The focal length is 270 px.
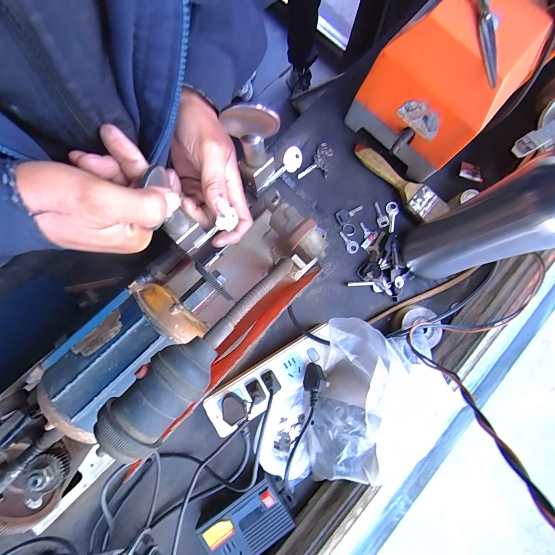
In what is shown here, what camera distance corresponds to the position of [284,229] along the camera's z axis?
285 mm

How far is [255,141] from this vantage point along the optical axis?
23.8 centimetres

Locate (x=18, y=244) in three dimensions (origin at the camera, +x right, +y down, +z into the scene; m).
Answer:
(-0.164, -0.021, 0.172)

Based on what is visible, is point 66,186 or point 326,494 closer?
point 66,186

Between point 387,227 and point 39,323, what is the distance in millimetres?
952

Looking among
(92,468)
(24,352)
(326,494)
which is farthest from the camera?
(24,352)

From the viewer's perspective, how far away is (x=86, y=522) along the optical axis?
1.107ft

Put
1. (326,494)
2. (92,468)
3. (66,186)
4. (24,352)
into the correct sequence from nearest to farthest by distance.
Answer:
1. (66,186)
2. (92,468)
3. (326,494)
4. (24,352)

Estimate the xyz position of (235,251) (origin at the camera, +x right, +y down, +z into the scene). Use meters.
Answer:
(-0.056, -0.034, 0.357)

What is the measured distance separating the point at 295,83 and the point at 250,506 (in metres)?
1.390

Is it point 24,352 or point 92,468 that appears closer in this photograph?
point 92,468

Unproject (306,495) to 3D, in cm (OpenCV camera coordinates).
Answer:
(3.7, 28.4, 35.3)

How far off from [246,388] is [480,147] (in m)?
0.638

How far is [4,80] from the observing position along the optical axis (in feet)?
0.458

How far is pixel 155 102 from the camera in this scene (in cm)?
18.4

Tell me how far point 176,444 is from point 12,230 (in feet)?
1.044

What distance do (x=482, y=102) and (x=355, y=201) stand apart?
183 millimetres

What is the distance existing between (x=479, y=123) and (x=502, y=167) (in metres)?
0.195

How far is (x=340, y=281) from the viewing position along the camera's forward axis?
40.7cm

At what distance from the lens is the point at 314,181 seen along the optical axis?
0.424m

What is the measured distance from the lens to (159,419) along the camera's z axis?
15.1cm

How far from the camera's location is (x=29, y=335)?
2.511 ft

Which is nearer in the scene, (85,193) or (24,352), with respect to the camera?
(85,193)
